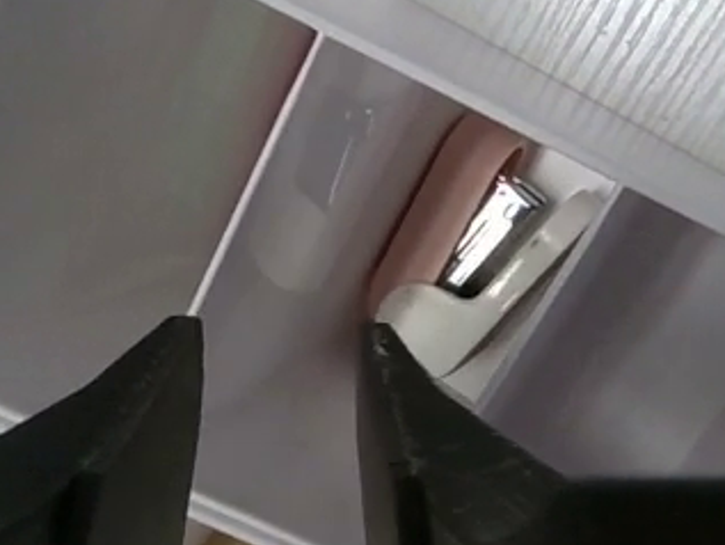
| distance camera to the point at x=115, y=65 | 7 in |
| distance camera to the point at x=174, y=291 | 10 in |
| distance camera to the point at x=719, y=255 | 9 in |
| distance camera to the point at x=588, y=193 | 9 in |
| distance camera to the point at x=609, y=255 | 9 in |
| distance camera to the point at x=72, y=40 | 6 in |
